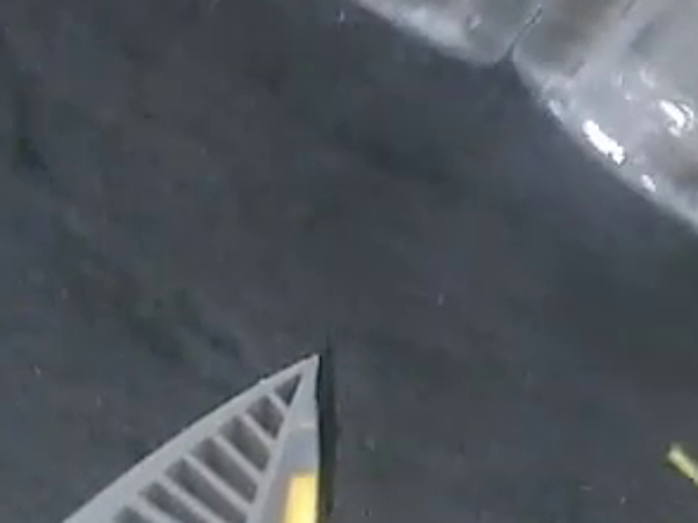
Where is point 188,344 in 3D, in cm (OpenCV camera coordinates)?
(-2.9, 1.5, 20.1)

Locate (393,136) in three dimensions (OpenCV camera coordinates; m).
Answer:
(0.007, -0.021, 0.179)

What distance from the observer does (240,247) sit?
19.2 centimetres

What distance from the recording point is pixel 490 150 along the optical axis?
174mm

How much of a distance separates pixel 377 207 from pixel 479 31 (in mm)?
35

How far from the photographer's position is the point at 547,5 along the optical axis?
0.158 metres

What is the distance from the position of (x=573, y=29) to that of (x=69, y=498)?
13.4 centimetres

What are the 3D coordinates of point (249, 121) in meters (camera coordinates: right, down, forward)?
(-0.017, -0.024, 0.186)

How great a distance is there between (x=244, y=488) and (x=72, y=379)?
0.362 ft

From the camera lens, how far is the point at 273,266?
0.627 feet

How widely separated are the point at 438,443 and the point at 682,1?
0.284ft

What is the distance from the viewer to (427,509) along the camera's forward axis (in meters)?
0.195

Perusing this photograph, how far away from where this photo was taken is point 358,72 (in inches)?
6.99

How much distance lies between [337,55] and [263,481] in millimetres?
89

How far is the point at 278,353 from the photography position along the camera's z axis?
0.196 metres

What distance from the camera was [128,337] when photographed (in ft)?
0.671

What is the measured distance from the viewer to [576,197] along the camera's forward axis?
0.565 feet

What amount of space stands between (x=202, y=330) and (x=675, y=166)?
9.0 centimetres
